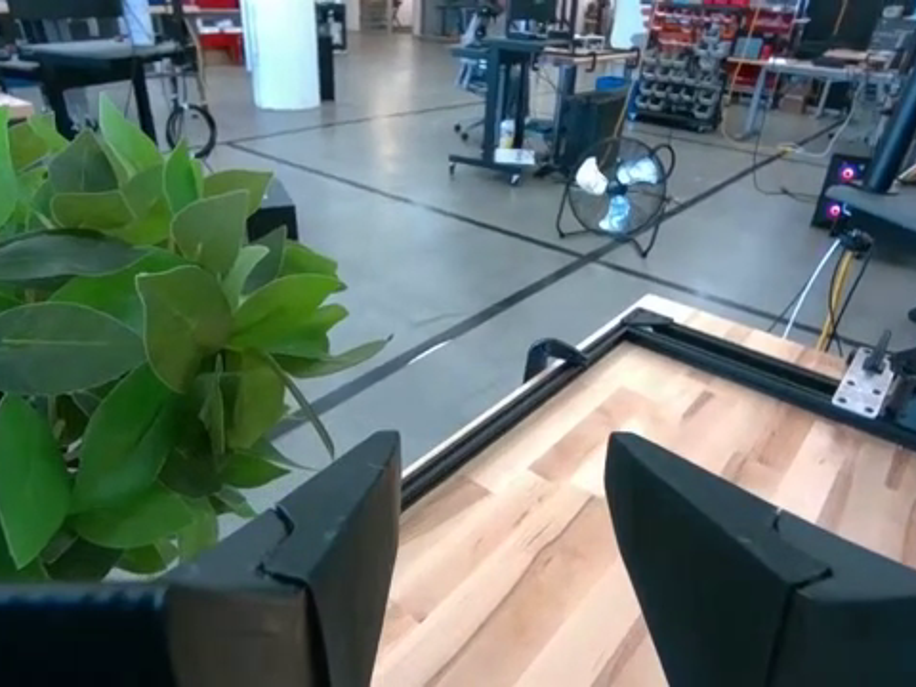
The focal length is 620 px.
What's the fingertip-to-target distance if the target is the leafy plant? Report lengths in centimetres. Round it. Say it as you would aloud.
Ten centimetres.
